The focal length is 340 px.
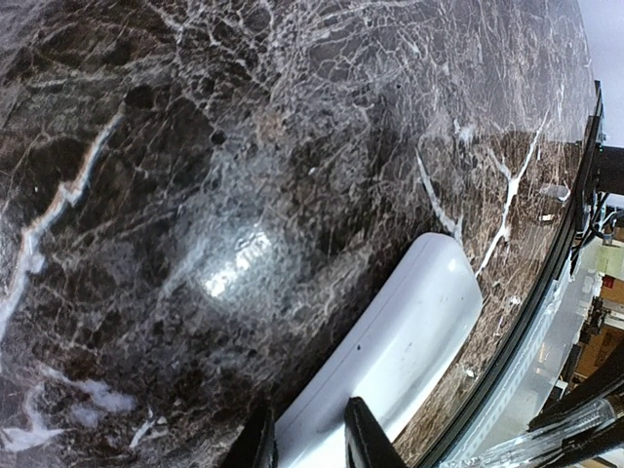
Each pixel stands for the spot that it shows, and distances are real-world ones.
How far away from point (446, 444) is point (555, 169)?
239mm

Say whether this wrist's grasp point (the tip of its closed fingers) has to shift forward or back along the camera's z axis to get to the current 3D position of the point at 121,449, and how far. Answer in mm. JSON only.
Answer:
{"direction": "back", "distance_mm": 20}

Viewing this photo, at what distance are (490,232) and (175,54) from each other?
6.54 inches

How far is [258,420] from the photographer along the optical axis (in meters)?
0.077

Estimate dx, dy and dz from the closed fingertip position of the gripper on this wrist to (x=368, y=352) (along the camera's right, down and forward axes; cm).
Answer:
(1.7, -1.9, 0.4)

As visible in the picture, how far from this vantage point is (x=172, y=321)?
0.251ft

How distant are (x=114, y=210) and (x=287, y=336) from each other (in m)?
0.061

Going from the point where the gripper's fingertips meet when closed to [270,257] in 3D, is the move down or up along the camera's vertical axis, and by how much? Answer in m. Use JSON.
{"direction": "up", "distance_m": 0.048}

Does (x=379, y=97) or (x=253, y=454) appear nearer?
(x=253, y=454)

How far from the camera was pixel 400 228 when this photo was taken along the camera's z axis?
11.6 cm

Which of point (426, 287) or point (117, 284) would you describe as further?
point (426, 287)

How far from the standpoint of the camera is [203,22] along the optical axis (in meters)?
0.065

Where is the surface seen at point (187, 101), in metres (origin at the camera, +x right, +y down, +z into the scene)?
(-0.026, -0.030, 0.068)

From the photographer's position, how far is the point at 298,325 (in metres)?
0.099

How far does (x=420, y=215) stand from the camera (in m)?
0.121

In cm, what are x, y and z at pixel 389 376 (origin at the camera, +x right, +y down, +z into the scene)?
(2.8, 4.6, 10.0)

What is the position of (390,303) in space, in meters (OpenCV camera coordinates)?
(0.028, 0.022, 0.103)

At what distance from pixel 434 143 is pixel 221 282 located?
93mm

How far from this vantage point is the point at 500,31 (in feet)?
0.464

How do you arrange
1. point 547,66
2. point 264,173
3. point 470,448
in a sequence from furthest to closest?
point 470,448 → point 547,66 → point 264,173

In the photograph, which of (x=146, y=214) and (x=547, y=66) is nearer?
(x=146, y=214)

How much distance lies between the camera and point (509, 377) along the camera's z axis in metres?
0.238

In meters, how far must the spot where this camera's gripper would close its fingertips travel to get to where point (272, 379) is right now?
0.016

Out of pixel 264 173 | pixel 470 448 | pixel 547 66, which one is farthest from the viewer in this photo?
pixel 470 448

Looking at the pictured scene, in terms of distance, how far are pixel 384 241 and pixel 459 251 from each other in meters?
0.028

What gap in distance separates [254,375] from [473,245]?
12.0 centimetres

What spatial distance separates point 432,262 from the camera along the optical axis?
10.5cm
